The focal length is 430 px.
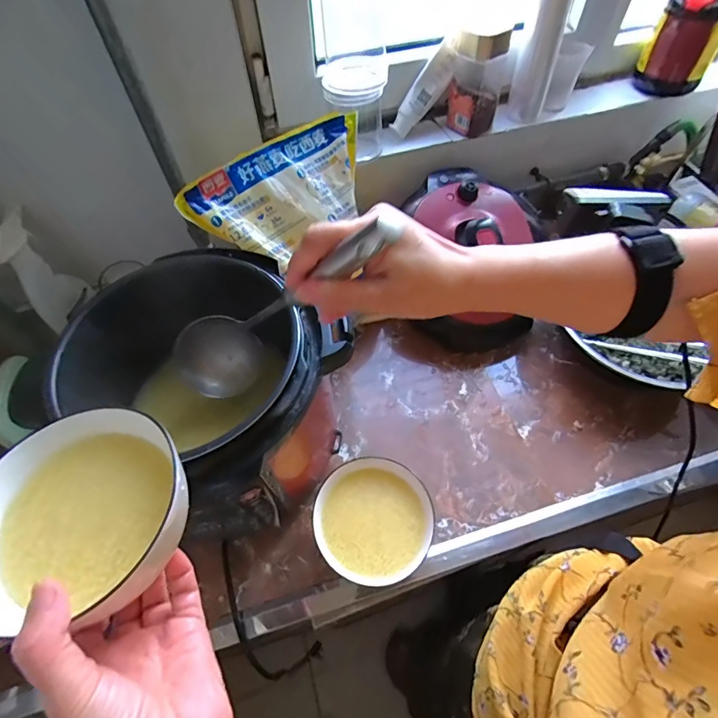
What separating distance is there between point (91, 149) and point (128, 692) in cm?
76.6

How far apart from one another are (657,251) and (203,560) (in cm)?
56.0

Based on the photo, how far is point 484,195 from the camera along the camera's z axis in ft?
2.197

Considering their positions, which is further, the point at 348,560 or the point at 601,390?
the point at 601,390

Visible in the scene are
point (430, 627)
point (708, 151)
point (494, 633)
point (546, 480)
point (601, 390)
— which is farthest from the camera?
point (430, 627)

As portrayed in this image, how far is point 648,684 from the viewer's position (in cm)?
22.8

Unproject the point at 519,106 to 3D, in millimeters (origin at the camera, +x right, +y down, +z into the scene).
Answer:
(274, -433, 730)

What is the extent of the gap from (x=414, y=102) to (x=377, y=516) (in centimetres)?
61.3

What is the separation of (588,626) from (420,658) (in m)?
1.042

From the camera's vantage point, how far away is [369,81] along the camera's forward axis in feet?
2.081

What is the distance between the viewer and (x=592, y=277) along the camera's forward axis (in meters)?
0.276

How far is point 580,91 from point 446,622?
4.284ft

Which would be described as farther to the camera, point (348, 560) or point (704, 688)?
point (348, 560)

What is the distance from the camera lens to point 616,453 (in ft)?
1.927

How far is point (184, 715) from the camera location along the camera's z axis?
206mm

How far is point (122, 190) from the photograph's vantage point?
2.403 ft

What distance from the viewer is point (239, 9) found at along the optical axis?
21.64 inches

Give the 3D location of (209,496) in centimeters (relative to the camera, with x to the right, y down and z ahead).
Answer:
(-12.9, 11.9, 36.9)

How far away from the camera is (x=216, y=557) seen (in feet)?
1.761

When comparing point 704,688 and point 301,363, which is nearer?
point 704,688

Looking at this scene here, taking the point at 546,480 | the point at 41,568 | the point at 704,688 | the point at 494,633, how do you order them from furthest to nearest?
the point at 546,480
the point at 494,633
the point at 41,568
the point at 704,688

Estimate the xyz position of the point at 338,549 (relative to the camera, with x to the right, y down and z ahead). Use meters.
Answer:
(-0.024, 0.215, 0.483)

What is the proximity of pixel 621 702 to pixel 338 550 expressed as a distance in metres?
0.293
